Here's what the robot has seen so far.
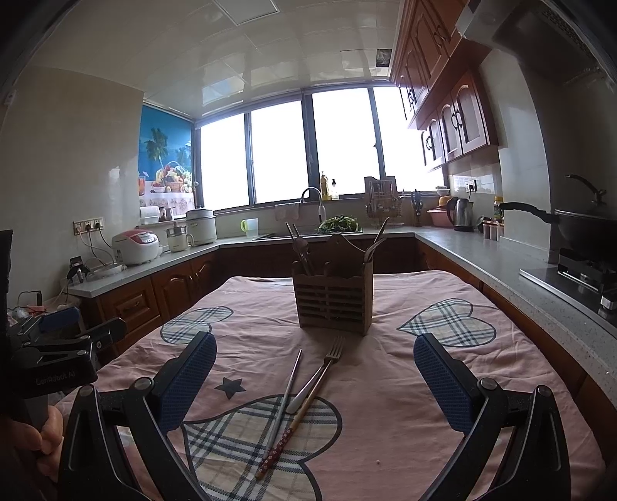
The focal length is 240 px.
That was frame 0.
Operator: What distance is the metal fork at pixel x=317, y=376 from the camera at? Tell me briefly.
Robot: Around 0.32 metres.
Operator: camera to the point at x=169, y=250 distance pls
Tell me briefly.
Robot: Somewhere near 1.61 metres.
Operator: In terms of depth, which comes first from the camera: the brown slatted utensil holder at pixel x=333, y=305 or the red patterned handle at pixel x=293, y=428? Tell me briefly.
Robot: the red patterned handle
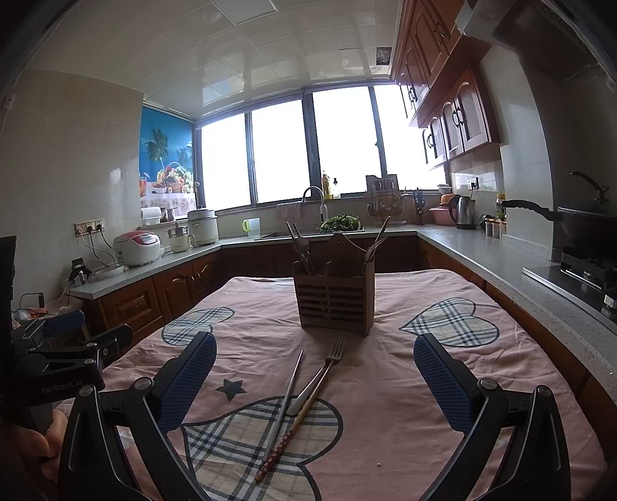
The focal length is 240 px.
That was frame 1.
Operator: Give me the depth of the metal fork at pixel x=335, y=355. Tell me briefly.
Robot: Close to 0.37 metres.
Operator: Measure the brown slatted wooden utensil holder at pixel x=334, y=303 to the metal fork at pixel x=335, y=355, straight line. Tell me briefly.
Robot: About 0.10 metres, straight-line.
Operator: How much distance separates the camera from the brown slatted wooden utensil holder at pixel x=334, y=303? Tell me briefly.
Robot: 0.44 metres from the camera.
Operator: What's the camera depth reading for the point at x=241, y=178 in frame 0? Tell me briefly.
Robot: Roughly 2.35 metres.
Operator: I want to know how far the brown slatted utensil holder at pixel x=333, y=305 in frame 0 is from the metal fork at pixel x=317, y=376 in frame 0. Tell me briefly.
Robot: Straight line: 0.15 metres.
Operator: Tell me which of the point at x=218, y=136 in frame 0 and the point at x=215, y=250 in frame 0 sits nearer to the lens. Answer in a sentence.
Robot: It's the point at x=215, y=250 in frame 0.
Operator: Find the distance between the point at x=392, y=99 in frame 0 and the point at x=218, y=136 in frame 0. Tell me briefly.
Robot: About 1.93 metres apart.
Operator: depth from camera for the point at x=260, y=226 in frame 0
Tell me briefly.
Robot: Roughly 2.20 metres from the viewpoint.
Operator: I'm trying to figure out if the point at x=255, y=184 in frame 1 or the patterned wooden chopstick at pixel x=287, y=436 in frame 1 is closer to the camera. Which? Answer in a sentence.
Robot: The patterned wooden chopstick at pixel x=287, y=436 in frame 1 is closest.
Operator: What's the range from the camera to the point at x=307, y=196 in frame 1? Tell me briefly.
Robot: Somewhere near 2.15 metres.
